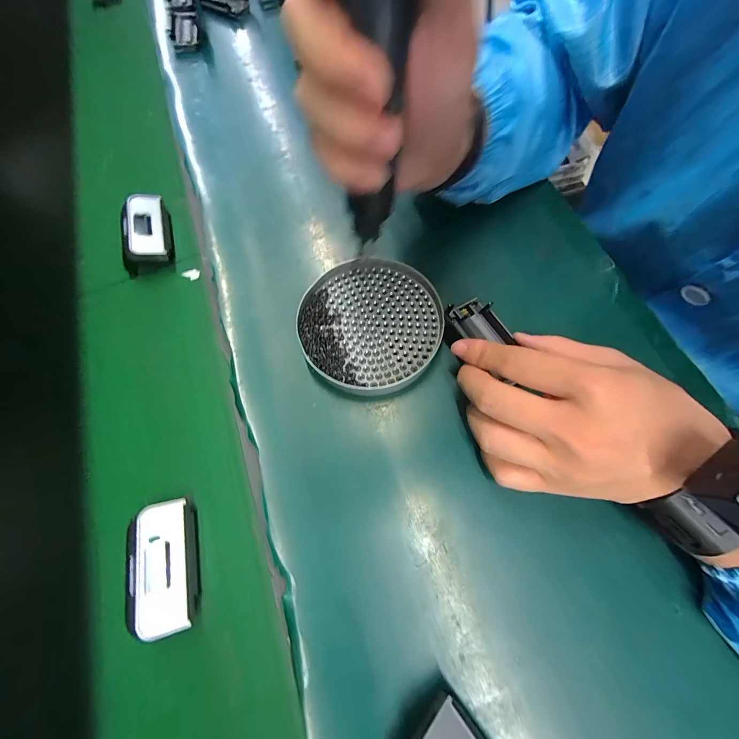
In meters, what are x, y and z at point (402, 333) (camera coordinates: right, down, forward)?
(0.026, -0.029, 0.257)

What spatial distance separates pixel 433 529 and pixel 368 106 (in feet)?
0.801

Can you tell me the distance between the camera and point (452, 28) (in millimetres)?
140

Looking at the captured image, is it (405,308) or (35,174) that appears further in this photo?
(35,174)

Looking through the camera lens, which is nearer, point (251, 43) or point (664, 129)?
point (664, 129)

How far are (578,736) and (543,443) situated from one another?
16.9 cm

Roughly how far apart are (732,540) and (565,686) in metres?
0.126

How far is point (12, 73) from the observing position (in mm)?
732

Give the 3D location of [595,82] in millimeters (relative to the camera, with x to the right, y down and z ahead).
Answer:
(177, -225, 250)

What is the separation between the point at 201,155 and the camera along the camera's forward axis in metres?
0.341

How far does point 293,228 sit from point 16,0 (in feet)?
2.986

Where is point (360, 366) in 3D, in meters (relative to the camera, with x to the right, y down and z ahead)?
(-0.007, -0.002, 0.249)

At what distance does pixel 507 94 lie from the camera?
0.228 metres

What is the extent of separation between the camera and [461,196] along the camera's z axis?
273 millimetres

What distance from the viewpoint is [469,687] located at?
0.188 meters

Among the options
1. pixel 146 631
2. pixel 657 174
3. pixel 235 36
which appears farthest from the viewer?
pixel 235 36

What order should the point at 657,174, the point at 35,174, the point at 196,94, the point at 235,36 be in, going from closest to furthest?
the point at 657,174
the point at 196,94
the point at 235,36
the point at 35,174

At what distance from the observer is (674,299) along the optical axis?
10.74 inches

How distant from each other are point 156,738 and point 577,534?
389mm

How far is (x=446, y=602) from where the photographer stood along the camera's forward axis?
0.202 meters

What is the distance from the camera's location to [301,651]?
19.6 cm

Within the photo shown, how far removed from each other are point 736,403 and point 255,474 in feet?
1.243

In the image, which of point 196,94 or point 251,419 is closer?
point 251,419
